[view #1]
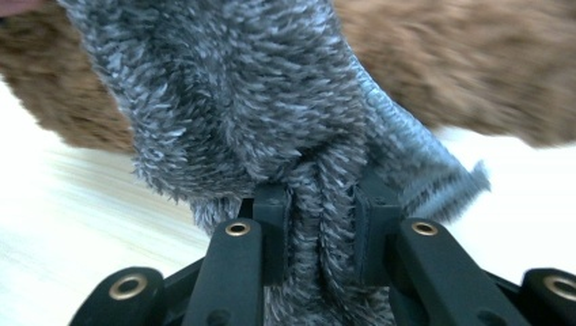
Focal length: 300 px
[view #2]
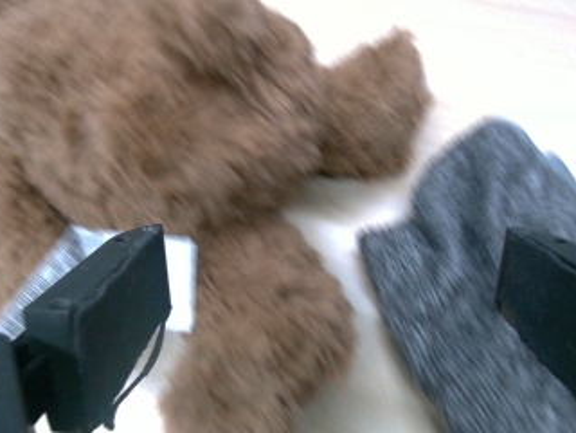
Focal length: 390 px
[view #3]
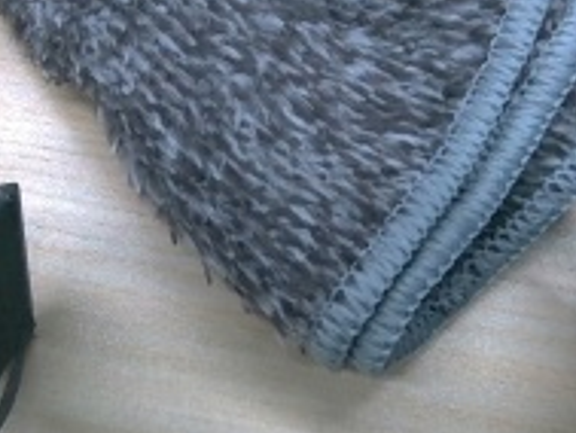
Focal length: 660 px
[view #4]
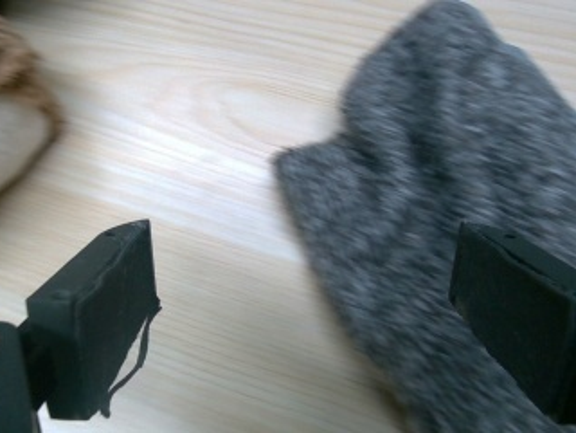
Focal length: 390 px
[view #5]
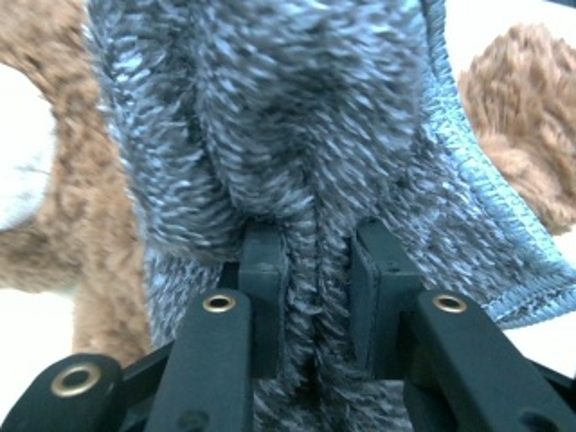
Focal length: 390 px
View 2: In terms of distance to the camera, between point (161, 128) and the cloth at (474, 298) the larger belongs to the cloth at (474, 298).
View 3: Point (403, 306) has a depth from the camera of 0.086 metres.
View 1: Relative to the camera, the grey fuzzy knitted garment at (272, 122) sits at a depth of 0.078 metres.
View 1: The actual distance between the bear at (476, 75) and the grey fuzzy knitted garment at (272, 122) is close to 0.094 metres.
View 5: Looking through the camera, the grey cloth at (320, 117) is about 0.078 metres away.
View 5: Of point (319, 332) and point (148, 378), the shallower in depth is point (148, 378).
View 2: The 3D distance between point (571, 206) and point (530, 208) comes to 0.021 metres.
